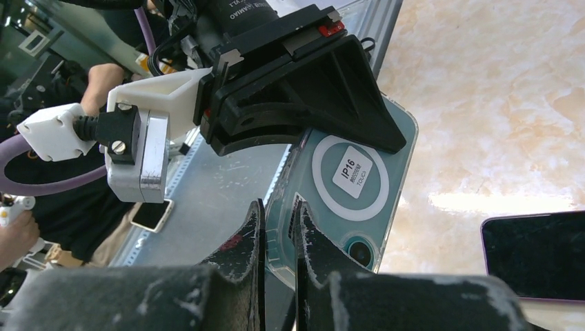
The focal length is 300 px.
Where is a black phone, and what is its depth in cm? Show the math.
Position in the image: (532, 243)
Opposite edges: (532, 215), (532, 298)
Apparent span = 298 - 215 = 83 px
Physical span ~ 6.9 cm
Depth = focal length * physical span / apparent span = 300 * 6.9 / 83 = 24.9 cm
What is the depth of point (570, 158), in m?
0.272
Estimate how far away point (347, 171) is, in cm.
18.1
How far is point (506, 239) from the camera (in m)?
0.262
